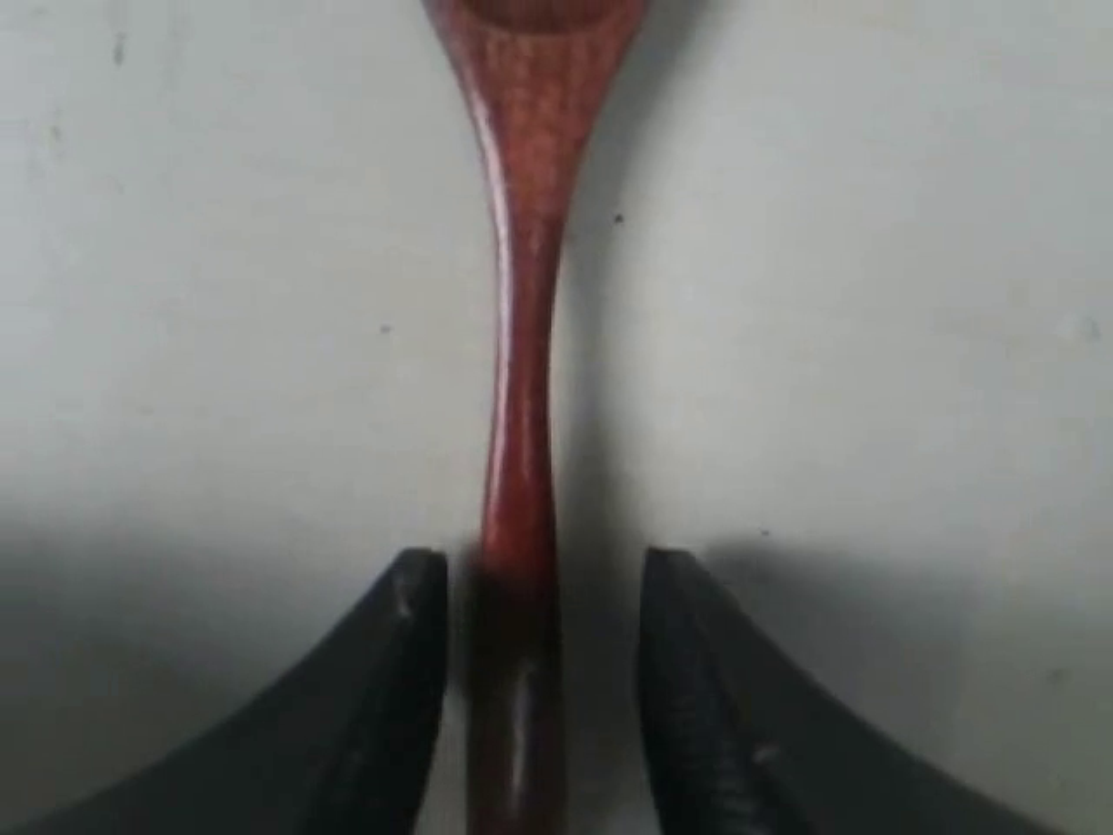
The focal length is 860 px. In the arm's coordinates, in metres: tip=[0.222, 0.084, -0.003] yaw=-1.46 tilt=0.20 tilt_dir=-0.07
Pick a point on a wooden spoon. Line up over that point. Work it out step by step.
Wooden spoon: at (534, 61)
Going straight down, the gripper lands at: (549, 609)
Gap right in the image: about -0.003 m
Gap up in the image: about 0.074 m
Image right, in the arm's axes = (cos(yaw), sin(yaw)) = (cos(-1.46), sin(-1.46)) = (0.111, -0.994)
Image up, in the arm's axes = (-sin(yaw), cos(yaw)) = (0.994, 0.111)
Move = gap right * image right + gap up * image up = -0.003 * (0.111, -0.994) + 0.074 * (0.994, 0.111) = (0.073, 0.011) m
Goal = tip + move = (0.222, 0.084) + (0.073, 0.011) = (0.295, 0.095) m
Length of the move = sqrt(0.073^2 + 0.011^2) = 0.074 m
Lined up before the move (within 0.02 m)? 0.074 >= 0.02, so no
